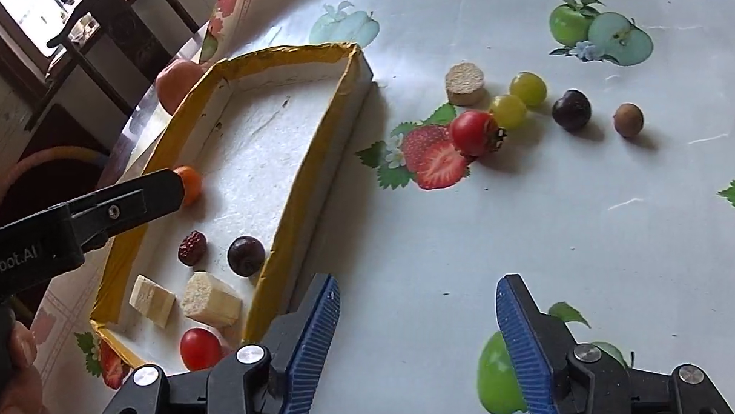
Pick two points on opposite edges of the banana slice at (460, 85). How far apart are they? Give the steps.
True span ≈ 2.9 cm
Opposite edges: (445, 88), (483, 81)
Apparent span = √((483 - 445)² + (88 - 81)²) = 39 px
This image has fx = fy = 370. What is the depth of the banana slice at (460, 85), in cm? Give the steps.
Distance from the camera = focal length × true span / apparent span = 370 × 2.9 / 39 = 27.5 cm
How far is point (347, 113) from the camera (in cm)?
27.6
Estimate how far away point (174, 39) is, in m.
1.02
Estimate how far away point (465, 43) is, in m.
0.30
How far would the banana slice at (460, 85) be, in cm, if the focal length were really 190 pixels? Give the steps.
Distance from the camera = focal length × true span / apparent span = 190 × 2.9 / 39 = 14.1 cm
